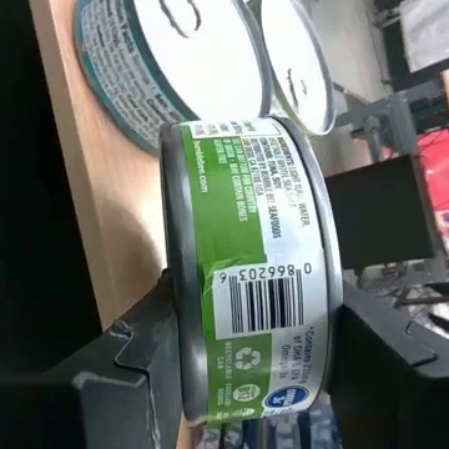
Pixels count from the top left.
**Question:** Is the green-labelled can located at (252, 275) small enough across to fit a 0.9 inches opening? Yes or no?
**Answer:** No.

**Question:** Give me the longest visible dimension of the green-labelled can located at (252, 275).
**Answer:** ~2.6 inches.

